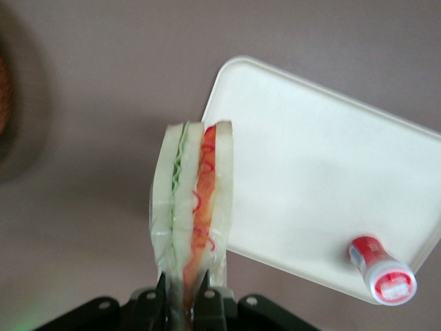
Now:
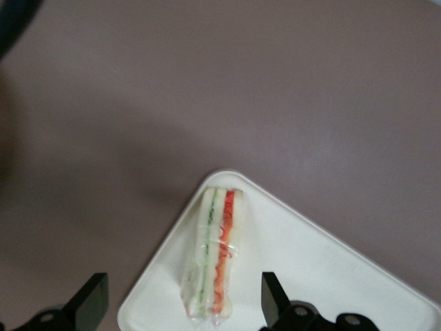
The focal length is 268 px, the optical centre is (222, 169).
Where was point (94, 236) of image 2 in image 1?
[134, 152]
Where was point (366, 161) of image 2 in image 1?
[372, 15]
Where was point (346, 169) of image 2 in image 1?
[352, 30]
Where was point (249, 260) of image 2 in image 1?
[273, 143]
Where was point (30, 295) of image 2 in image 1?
[97, 213]
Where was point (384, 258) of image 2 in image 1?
[407, 113]
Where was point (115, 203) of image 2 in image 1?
[143, 118]
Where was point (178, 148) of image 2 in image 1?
[185, 52]
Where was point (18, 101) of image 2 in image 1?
[38, 44]
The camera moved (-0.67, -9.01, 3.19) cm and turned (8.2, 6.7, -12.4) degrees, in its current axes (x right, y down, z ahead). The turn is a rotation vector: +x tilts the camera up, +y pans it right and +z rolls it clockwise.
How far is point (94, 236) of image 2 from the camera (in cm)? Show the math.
In image 1: (134, 152)
Lens distortion: small
Without the rotation = (134, 152) rotated by (-8.2, -6.7, 12.4) degrees = (100, 167)
Shift in y = 167 - 236 = -69 px
Pixels from centre = 167 - 169 = -2 px
Depth = (focal length * move down - pixels from centre * move ahead) / shift = (268 * (-9.01) - (-2) * 3.19) / (-69) = (-2414.68 - (-6.38)) / (-69) = -2408.3 / (-69) = 34.9 cm
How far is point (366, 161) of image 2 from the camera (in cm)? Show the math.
In image 1: (372, 15)
Lens distortion: small
Without the rotation = (372, 15) rotated by (-8.2, -6.7, 12.4) degrees = (348, 97)
Shift in y = 97 - 161 = -64 px
Pixels from centre = 97 - 169 = -72 px
Depth = (focal length * move down - pixels from centre * move ahead) / shift = (268 * (-9.01) - (-72) * 3.19) / (-64) = (-2414.68 - (-229.68)) / (-64) = -2185 / (-64) = 34.1 cm
